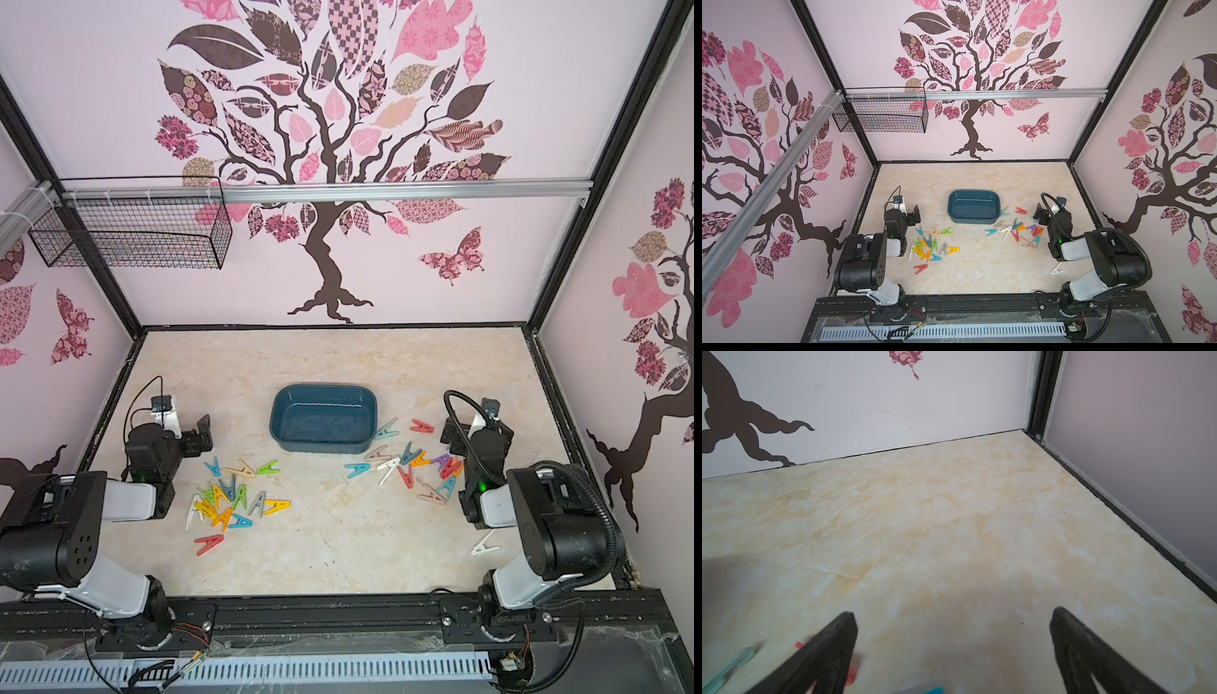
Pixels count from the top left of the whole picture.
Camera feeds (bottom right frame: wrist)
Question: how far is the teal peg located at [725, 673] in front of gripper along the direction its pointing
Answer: 1.0 inches

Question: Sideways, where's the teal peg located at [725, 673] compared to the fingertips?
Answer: left by 7.2 inches

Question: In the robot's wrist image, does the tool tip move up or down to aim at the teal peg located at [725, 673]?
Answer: down

